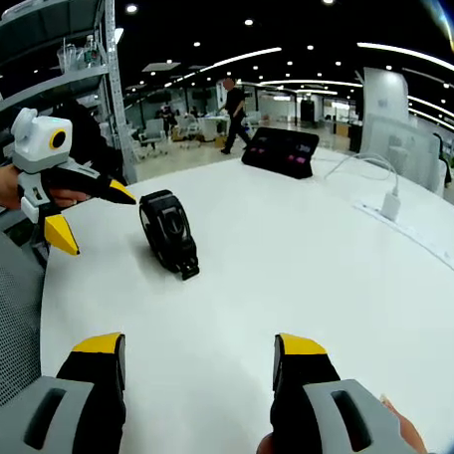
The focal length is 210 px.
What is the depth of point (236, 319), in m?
0.194
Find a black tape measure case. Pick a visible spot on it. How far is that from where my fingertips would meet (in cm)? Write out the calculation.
Where the fingertips would meet: pixel (206, 327), depth ≈ 12.5 cm
Black tape measure case: pixel (162, 216), depth ≈ 23.9 cm
Forward = object depth − fingertip depth = 23.9 − 12.5 = 11.4 cm
Right of the fingertips ≈ -4.7 cm
Down from the fingertips ≈ -7.8 cm
Total distance = √(forward² + right² + down²) = √(11.4² + (-4.7)² + (-7.8)²) = 14.6 cm
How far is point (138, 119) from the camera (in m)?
4.977
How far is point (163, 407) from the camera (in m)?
0.121
